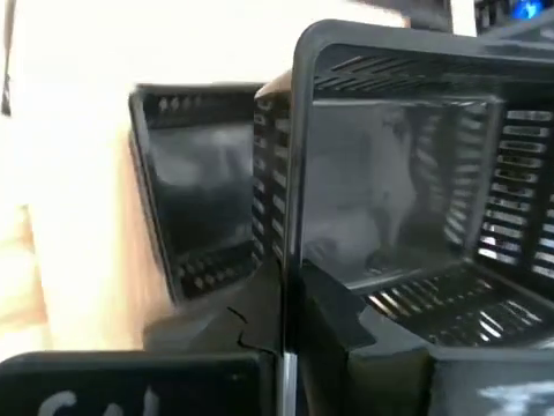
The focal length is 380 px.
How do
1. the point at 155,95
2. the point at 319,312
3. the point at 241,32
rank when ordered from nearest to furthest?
1. the point at 319,312
2. the point at 155,95
3. the point at 241,32

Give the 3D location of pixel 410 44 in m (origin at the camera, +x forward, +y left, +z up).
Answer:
(0.095, -0.033, 0.040)

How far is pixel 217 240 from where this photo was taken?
27.0 centimetres

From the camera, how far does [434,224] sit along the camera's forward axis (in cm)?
22.1

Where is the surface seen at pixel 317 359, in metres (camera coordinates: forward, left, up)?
(0.074, -0.008, -0.030)

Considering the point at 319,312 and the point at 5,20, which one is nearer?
the point at 319,312

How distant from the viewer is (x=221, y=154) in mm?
273

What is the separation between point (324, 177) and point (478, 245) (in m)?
0.113

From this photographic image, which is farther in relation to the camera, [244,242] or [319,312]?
[244,242]

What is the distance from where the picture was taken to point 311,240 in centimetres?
18.8

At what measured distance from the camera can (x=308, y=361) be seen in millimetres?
81

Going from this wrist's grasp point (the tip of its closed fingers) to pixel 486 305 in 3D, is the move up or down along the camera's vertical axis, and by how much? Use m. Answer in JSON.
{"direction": "down", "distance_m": 0.029}

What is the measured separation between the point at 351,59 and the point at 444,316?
0.463 ft

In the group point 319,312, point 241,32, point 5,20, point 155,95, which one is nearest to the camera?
point 319,312

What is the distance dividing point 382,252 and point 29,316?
0.224 metres

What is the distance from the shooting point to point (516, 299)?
0.660 ft

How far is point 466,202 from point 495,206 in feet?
0.052

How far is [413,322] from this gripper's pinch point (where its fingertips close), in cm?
10.3

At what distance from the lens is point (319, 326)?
0.237ft

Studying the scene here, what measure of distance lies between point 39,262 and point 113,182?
64 mm

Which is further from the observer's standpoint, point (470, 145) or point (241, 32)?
point (241, 32)

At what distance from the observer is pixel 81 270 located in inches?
8.60

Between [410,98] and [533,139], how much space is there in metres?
0.073

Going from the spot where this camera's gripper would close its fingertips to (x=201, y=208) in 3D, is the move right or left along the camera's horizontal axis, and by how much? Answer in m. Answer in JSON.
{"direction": "left", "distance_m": 0.056}

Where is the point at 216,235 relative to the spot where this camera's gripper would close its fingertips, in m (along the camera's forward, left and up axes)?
(0.160, 0.046, 0.001)

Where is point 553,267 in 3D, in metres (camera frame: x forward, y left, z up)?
(0.199, -0.140, -0.030)

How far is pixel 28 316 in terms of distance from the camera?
22.8 cm
